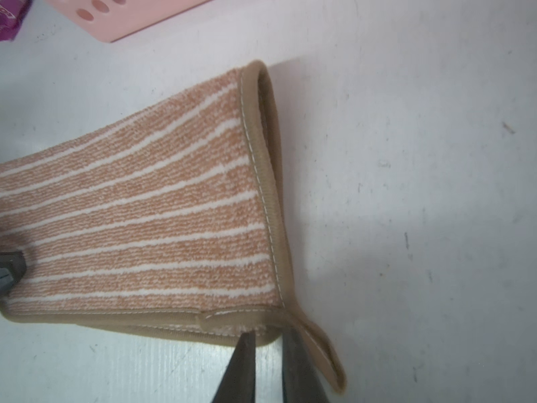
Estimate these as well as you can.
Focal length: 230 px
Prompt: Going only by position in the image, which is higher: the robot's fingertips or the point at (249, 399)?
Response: The robot's fingertips.

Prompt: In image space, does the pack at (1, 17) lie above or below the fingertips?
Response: Above.

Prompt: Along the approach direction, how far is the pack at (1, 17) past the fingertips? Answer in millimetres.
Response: Approximately 203 millimetres.

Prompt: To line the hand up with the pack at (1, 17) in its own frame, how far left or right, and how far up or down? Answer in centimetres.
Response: Left by 23.6 centimetres, then up by 14.2 centimetres.

